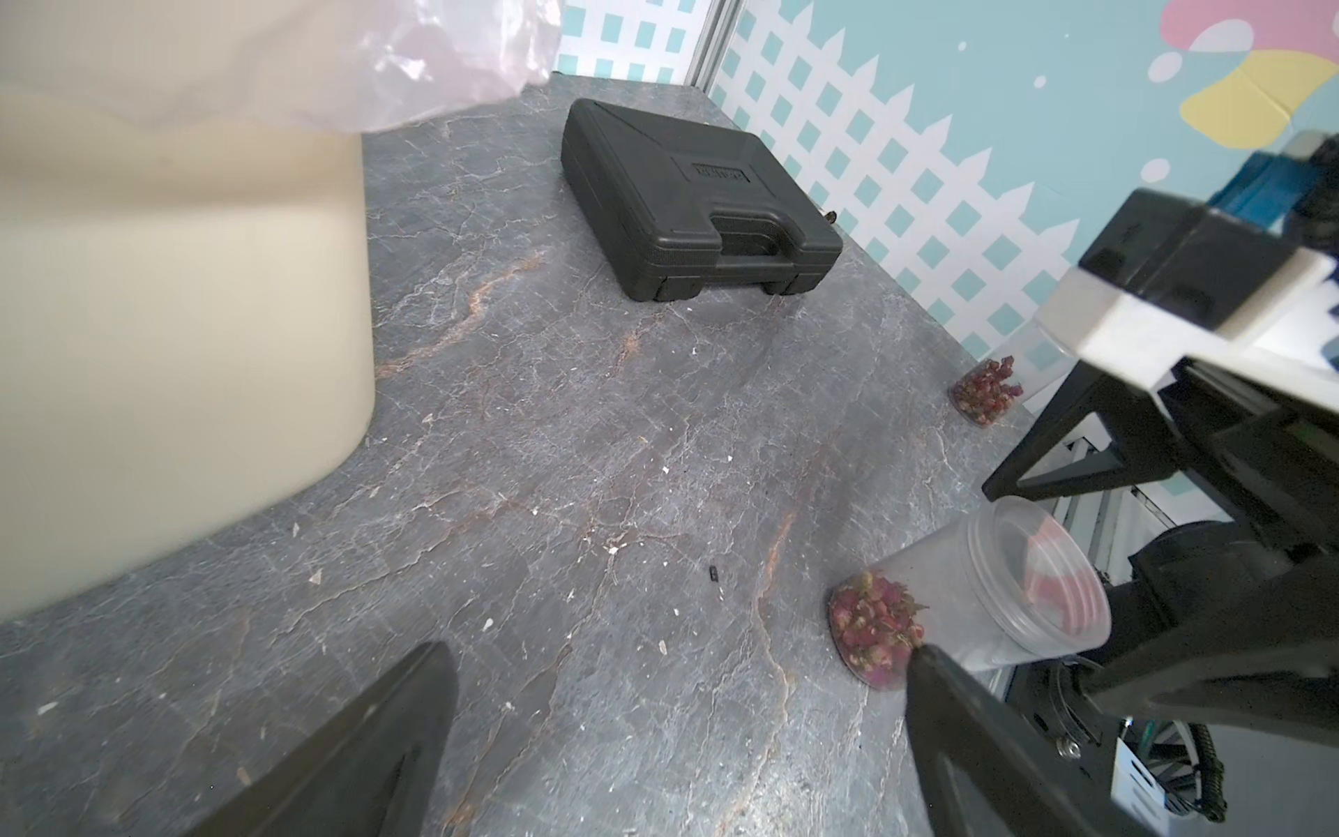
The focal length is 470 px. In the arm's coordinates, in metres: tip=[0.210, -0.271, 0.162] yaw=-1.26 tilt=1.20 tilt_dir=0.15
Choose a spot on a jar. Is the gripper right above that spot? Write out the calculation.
Jar: pixel (992, 588)
Going straight down, the gripper lands at: (546, 754)
Error right in the picture: about 0.168 m
Error up in the picture: about 0.052 m
Picture right, in the arm's axes = (cos(yaw), sin(yaw)) = (cos(-1.26), sin(-1.26)) = (0.306, -0.952)
Picture up, in the arm's axes = (-sin(yaw), cos(yaw)) = (0.952, 0.306)
Move = error right * picture right + error up * picture up = 0.168 * (0.306, -0.952) + 0.052 * (0.952, 0.306) = (0.101, -0.144) m
Target = tip + move = (0.210, -0.271) + (0.101, -0.144) = (0.311, -0.415) m
Distance to move = sqrt(0.101^2 + (-0.144)^2) = 0.176 m
Lined up (within 0.02 m)? 0.176 >= 0.02, so no
